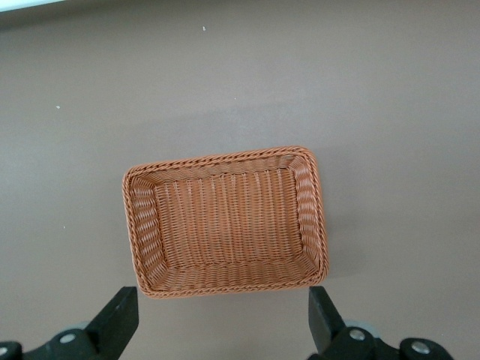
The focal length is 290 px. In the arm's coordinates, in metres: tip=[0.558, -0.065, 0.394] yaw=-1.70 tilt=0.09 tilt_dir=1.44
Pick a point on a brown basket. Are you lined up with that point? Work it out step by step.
Brown basket: pixel (230, 223)
Spot straight below the gripper: (255, 198)
Error right in the picture ~ -0.047 m
Error up in the picture ~ -0.047 m
Picture right, in the arm's axes = (cos(yaw), sin(yaw)) = (cos(-1.70), sin(-1.70)) = (-0.129, -0.992)
Picture up, in the arm's axes = (-sin(yaw), cos(yaw)) = (0.992, -0.129)
Move = error right * picture right + error up * picture up = -0.047 * (-0.129, -0.992) + (-0.047) * (0.992, -0.129) = (-0.041, 0.053) m
Target = tip + move = (0.558, -0.065) + (-0.041, 0.053) = (0.517, -0.012) m
Distance to move = sqrt((-0.041)**2 + 0.053**2) = 0.067 m
Lined up (within 0.02 m)? 0.067 >= 0.02, so no
